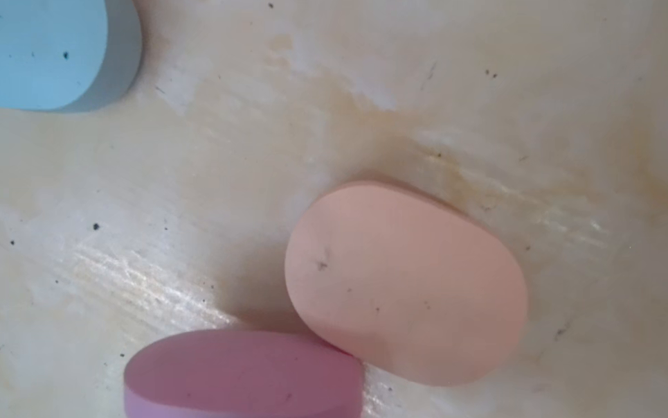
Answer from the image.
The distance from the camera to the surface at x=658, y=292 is 135 millimetres.
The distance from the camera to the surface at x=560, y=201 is 134 millimetres.
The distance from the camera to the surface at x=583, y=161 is 133 millimetres.
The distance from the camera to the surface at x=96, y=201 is 144 millimetres.
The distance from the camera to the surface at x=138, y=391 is 99 millimetres.
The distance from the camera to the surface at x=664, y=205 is 133 millimetres.
